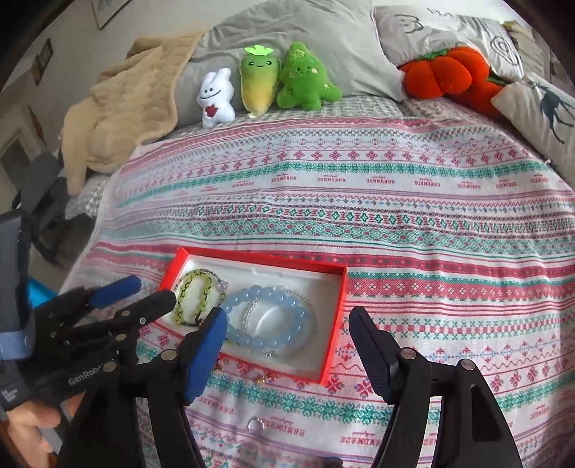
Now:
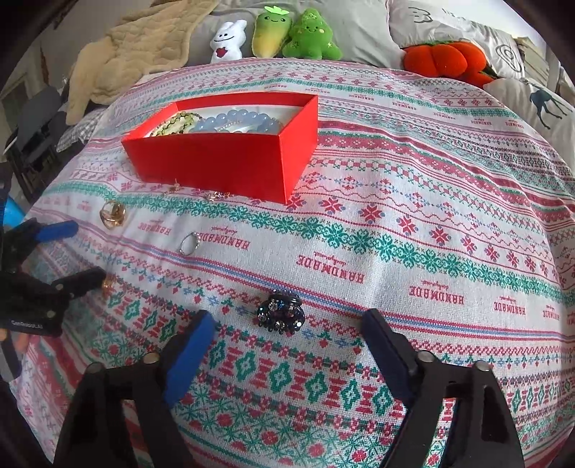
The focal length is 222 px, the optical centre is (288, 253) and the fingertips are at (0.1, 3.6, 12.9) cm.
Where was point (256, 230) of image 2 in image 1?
[307, 419]
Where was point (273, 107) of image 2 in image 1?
[297, 278]
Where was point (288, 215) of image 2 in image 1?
[330, 399]
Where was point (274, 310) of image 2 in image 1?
out of view
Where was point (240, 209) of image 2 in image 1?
[290, 397]
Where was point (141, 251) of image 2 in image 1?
[213, 424]
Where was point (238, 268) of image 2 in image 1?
[299, 447]
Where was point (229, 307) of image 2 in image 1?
out of view
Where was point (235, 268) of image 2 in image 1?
[297, 446]
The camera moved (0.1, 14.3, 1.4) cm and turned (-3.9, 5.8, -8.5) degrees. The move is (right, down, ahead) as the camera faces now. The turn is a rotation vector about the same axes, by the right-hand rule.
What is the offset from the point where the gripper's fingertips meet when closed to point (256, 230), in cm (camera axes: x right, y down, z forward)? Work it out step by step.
Match in image 1: (307, 419)
Lens distortion: too large to triangulate
Depth by eye ≈ 14.5 cm
Right of the camera = (x - centre x) * depth / focal length = (256 - 288) * 14.5 / 222 = -2.1 cm
Down from the camera = (y - centre y) * depth / focal length = (230 - 253) * 14.5 / 222 = -1.5 cm
From the fingertips = (right, down, depth) - fingertips = (-2.1, -1.5, 14.5) - (0.1, 3.6, 12.9) = (-2.2, -5.1, 1.6) cm
If I closed now, would that point be between the fingertips? no
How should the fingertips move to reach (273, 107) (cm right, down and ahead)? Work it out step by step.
Match in image 1: (297, 278)
Lens distortion: too large to triangulate
Depth by eye ≈ 17.5 cm
Right of the camera ≈ -1.4 cm
Down from the camera ≈ -13.6 cm
From the fingertips = (right, down, depth) - fingertips = (-1.4, -13.6, 17.5) - (0.1, 3.6, 12.9) = (-1.5, -17.2, 4.6) cm
If I closed now, would that point be between the fingertips? no
